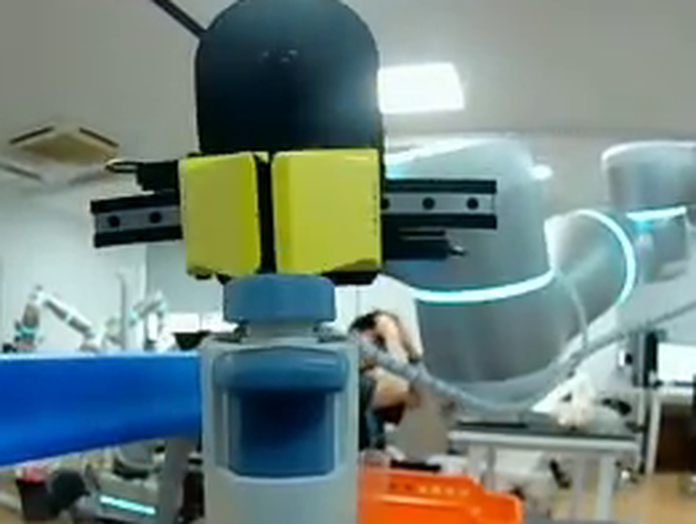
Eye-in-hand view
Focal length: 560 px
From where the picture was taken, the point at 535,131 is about 156.9 inches away.
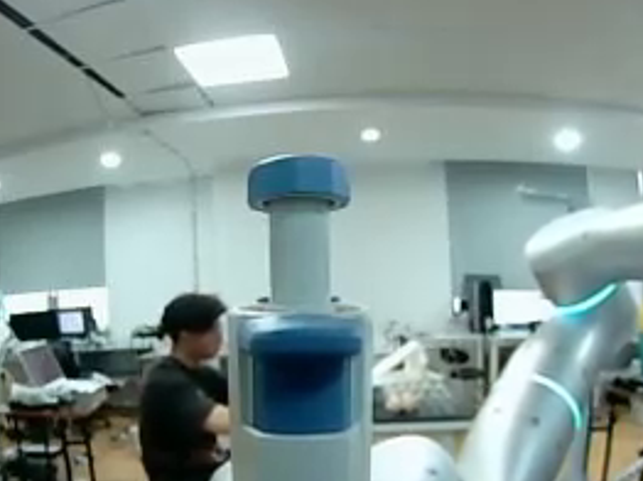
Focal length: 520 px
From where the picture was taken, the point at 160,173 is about 205.6 inches away.
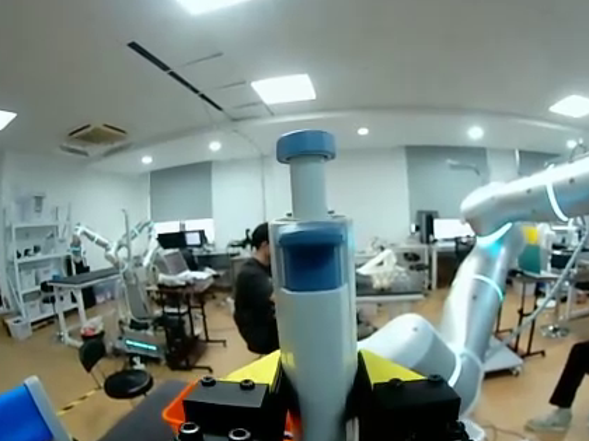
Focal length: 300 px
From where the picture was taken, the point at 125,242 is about 111.7 inches away.
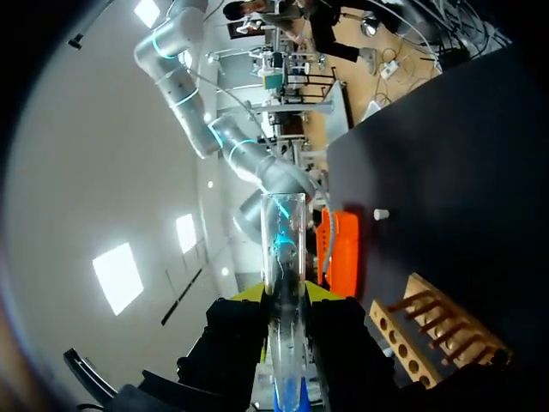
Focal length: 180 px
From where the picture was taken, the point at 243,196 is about 208.6 inches away.
